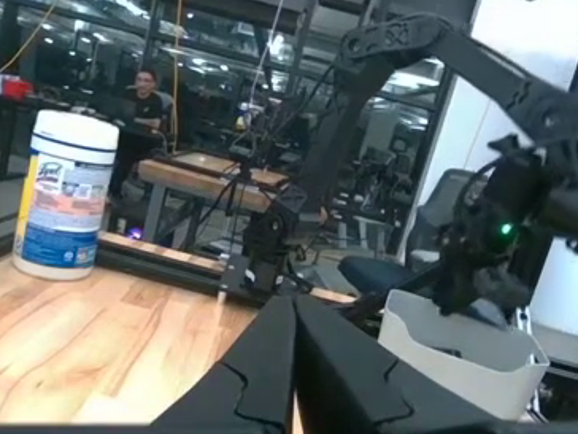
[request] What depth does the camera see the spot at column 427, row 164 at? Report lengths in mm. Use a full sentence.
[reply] In camera coordinates, the spot at column 427, row 164 has a depth of 4713 mm.
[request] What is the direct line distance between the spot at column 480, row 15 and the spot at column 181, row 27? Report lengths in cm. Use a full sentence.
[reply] The straight-line distance between the spot at column 480, row 15 and the spot at column 181, row 27 is 268.0 cm.
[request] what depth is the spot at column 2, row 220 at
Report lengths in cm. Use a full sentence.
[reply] The camera sees the spot at column 2, row 220 at a depth of 360.1 cm.
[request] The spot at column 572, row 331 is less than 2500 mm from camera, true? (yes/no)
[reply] no
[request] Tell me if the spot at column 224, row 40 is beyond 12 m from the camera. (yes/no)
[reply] no
